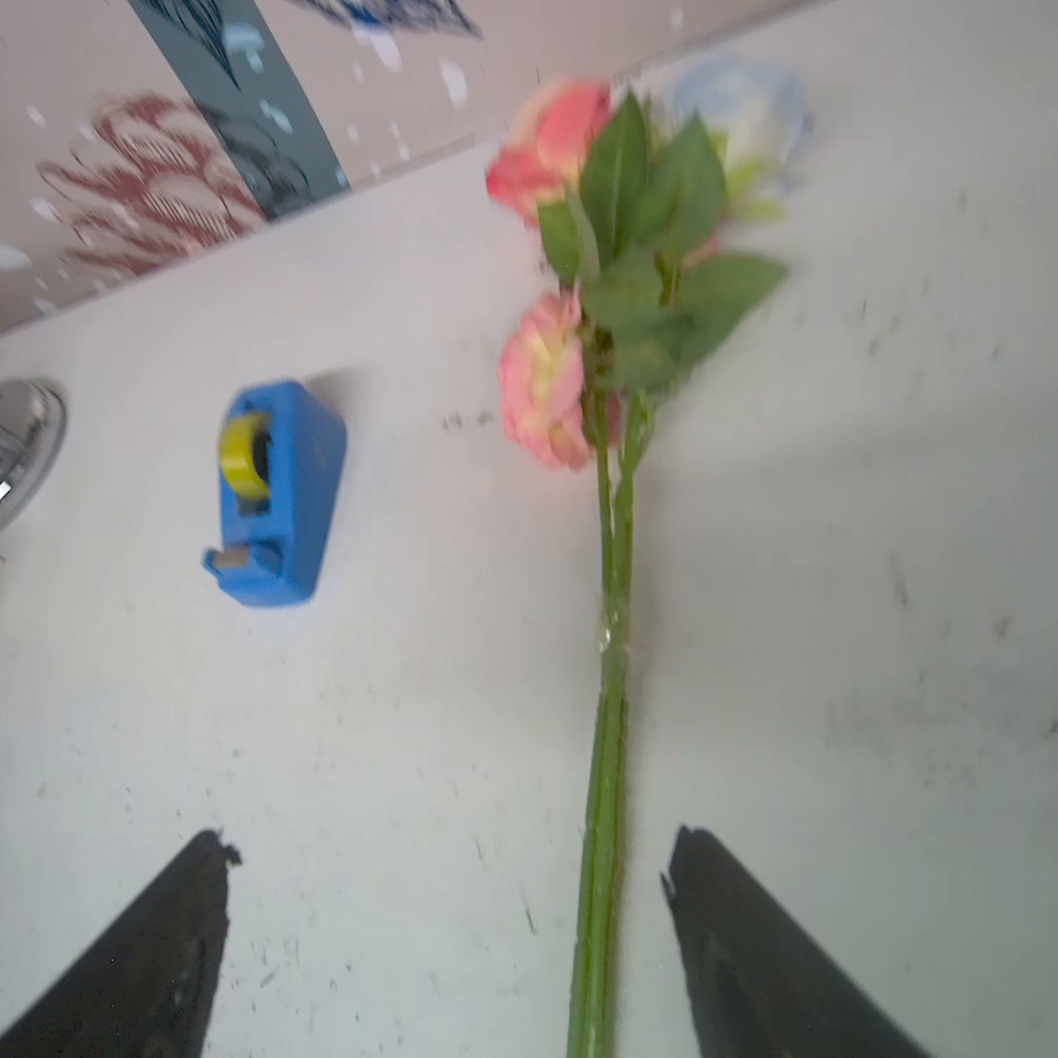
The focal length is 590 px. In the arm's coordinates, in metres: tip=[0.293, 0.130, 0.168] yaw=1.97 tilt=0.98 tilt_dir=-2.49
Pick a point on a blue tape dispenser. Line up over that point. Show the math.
Blue tape dispenser: pixel (283, 435)
Going straight down, the gripper lands at: (598, 854)
Offset right in the image ≈ -0.148 m
Offset up in the image ≈ 0.193 m
Image right, in the arm's axes = (cos(yaw), sin(yaw)) = (cos(1.97), sin(1.97)) = (-0.389, 0.921)
Image up, in the arm's axes = (-sin(yaw), cos(yaw)) = (-0.921, -0.389)
Move = offset right × image right + offset up × image up = -0.148 × (-0.389, 0.921) + 0.193 × (-0.921, -0.389) = (-0.120, -0.211) m
Target = tip + move = (0.293, 0.130) + (-0.120, -0.211) = (0.173, -0.081) m
Length of the move = √((-0.120)² + (-0.211)²) = 0.243 m
Lined up before the move (within 0.02 m)? 0.243 ≥ 0.02, so no
